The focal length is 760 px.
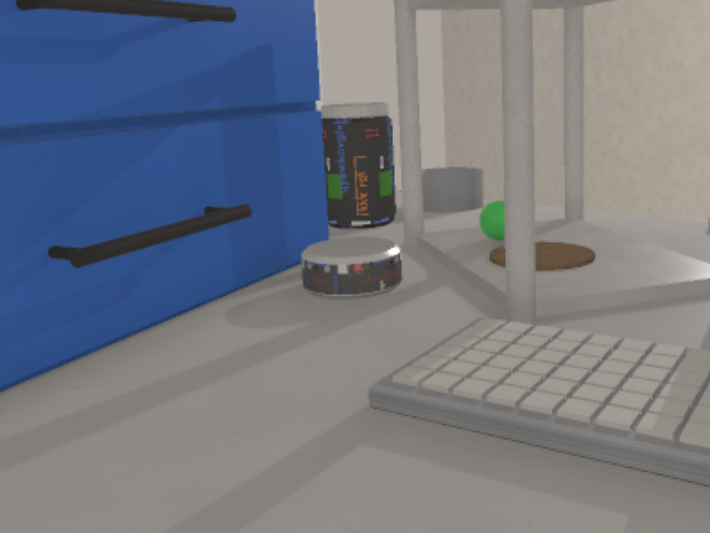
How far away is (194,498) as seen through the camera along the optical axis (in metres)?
0.35

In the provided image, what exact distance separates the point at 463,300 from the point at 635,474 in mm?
279

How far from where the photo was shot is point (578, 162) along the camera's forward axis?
0.81m

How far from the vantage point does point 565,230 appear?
77.5 cm

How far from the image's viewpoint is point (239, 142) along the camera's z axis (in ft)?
2.09

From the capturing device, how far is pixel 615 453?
33.7 centimetres

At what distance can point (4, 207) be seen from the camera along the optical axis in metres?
0.46

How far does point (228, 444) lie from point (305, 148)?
1.273ft

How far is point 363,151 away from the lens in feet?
2.88

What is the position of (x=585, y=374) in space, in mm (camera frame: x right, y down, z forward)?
(123, 57, 400)

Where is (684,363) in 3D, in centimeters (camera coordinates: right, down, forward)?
(17.9, 5.3, 40.3)

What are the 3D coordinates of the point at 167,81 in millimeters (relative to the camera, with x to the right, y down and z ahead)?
(-136, -135, 561)

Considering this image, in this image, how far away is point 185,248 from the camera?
23.35 inches

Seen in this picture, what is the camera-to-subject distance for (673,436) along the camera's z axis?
0.33m
